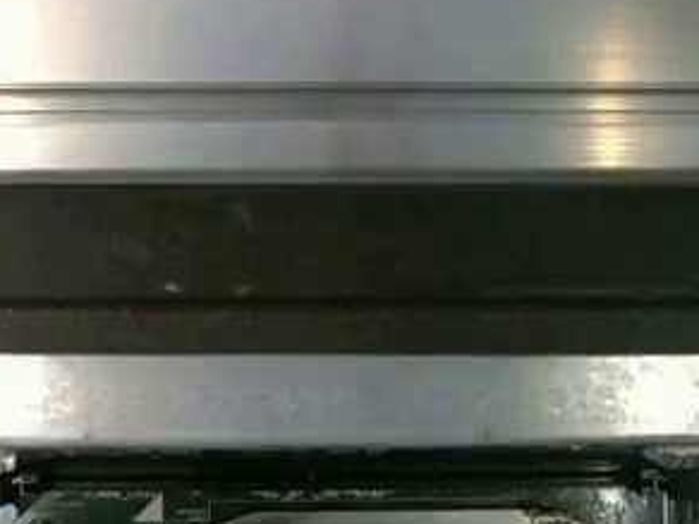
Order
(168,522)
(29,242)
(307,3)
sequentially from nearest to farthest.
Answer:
(29,242) < (168,522) < (307,3)

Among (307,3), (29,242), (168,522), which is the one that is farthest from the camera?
(307,3)

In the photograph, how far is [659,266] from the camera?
0.07 metres

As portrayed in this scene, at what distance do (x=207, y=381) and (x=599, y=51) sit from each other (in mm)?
211

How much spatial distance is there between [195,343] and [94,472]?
6.15 inches

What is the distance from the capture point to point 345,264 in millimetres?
66

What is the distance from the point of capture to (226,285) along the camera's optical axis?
0.214ft

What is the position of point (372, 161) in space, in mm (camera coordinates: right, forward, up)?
(6, 250, 26)

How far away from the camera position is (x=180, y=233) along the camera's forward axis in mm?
65

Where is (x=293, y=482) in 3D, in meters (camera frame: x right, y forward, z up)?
(-0.013, 0.213, -0.049)

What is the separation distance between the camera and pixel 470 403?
68 millimetres

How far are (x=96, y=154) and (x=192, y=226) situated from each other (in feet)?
0.61

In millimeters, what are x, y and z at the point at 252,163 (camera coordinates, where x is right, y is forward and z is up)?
(-25, 247, 26)

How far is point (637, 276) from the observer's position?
6.9 centimetres

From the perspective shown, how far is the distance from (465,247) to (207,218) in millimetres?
18

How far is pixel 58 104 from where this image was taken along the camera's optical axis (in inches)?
9.44

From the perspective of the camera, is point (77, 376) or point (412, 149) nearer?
point (77, 376)

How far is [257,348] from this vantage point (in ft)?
0.22

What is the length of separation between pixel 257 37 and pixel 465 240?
189mm

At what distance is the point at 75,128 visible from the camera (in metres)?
0.24

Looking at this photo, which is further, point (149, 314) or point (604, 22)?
point (604, 22)

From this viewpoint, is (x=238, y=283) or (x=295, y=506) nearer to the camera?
(x=238, y=283)
